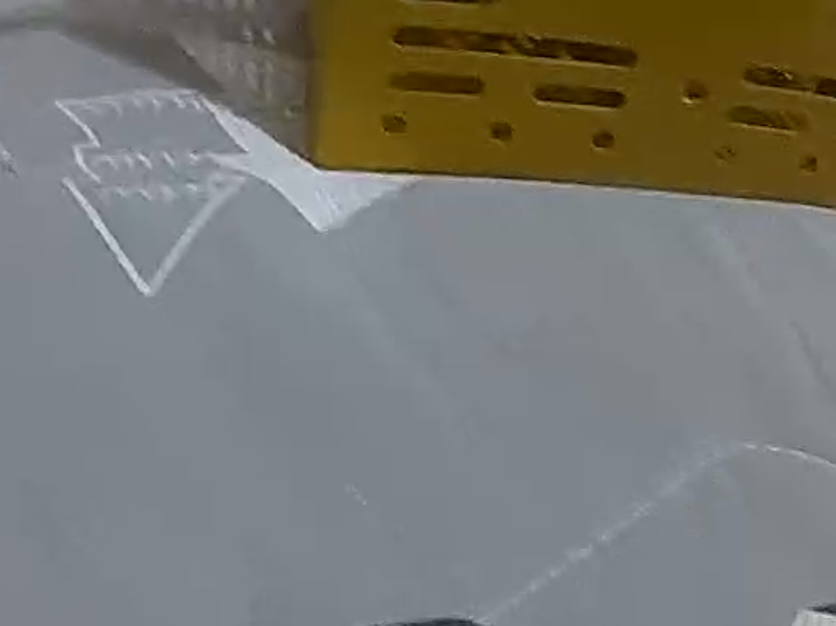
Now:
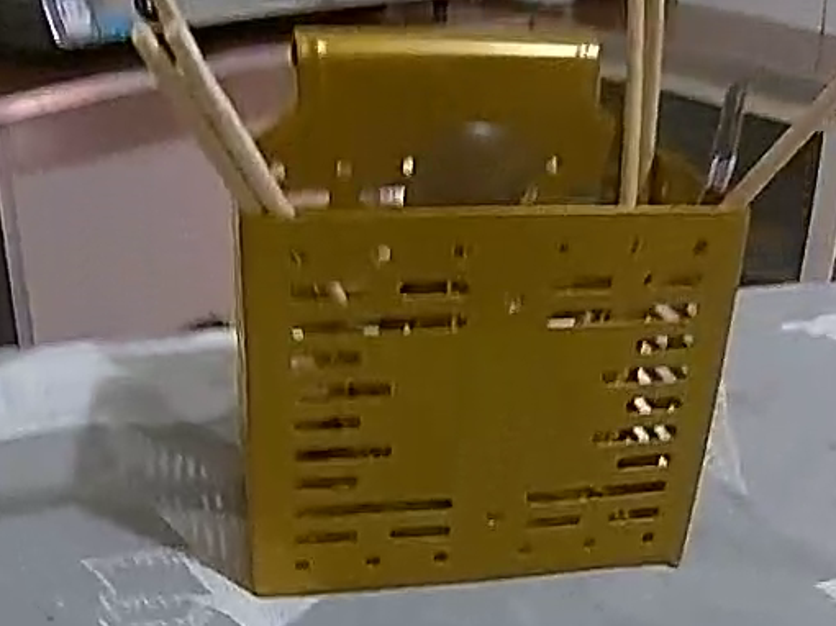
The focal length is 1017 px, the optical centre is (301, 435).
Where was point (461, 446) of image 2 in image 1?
out of view
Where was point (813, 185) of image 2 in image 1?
out of view
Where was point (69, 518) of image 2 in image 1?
[47, 45]
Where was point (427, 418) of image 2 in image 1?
out of view
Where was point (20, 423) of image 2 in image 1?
out of view
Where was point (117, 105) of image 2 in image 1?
out of view
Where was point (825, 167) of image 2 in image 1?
out of view
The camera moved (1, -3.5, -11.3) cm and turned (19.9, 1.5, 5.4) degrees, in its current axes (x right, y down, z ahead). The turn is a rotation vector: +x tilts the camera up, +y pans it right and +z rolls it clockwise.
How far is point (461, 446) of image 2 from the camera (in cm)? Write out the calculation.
Match in image 1: out of view, so can't triangulate
Depth by eye ≈ 30.6 cm
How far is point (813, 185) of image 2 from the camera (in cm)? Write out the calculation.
Match in image 1: out of view, so can't triangulate
Depth by eye ≈ 124.3 cm
